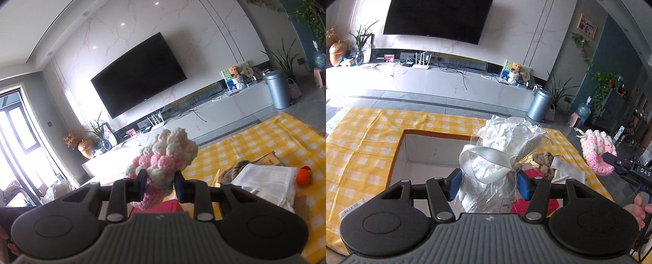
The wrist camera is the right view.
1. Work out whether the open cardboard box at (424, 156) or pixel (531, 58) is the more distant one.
pixel (531, 58)
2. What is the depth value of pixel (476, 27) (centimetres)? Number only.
134.8
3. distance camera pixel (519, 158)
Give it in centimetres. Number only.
12.7
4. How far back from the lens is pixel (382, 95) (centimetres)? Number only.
131.3
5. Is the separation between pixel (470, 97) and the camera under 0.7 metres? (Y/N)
N
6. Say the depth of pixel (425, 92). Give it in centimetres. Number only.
156.0
